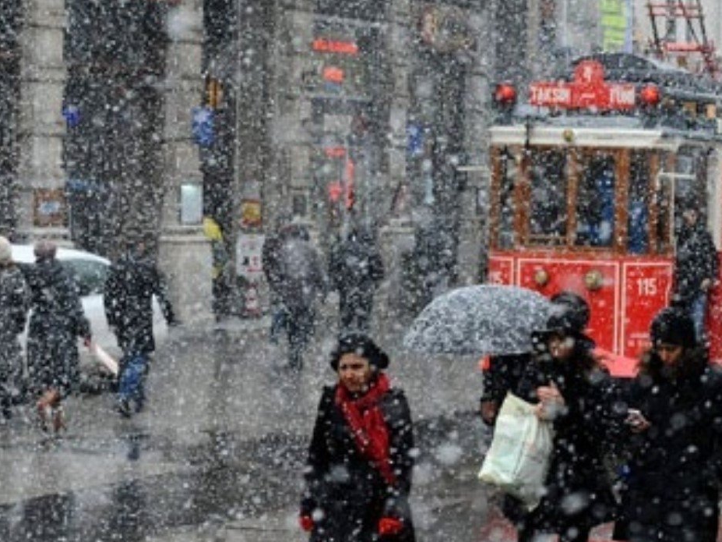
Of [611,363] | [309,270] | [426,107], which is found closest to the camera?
[611,363]

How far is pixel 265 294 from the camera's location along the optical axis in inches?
1380

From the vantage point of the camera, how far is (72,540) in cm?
1483

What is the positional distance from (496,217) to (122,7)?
12.2 meters

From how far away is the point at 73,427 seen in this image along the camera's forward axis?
20.8m

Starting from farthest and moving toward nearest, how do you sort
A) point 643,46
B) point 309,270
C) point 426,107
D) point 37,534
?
point 426,107, point 643,46, point 309,270, point 37,534

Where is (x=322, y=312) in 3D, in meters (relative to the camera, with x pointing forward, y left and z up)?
(35.96, 0.59, -0.63)

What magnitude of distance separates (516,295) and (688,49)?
11365 mm

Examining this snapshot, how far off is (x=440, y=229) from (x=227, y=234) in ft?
16.3

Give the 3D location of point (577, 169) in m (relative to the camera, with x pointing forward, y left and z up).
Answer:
(20.91, -1.92, 0.90)

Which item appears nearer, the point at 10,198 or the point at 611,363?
the point at 611,363

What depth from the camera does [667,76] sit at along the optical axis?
2190 centimetres

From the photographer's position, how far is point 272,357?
28591mm

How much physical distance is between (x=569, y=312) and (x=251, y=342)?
19751 mm

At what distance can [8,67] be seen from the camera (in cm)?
2991

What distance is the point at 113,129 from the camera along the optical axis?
106 feet

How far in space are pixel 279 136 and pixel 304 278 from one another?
8888 millimetres

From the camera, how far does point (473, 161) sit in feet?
139

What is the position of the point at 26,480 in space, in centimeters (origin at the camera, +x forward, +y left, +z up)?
(1747, 247, -154)

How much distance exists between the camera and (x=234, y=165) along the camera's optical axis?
34.9 m

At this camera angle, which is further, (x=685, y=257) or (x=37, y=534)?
(x=685, y=257)

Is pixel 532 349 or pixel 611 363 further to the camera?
pixel 611 363

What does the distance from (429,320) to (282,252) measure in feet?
44.0
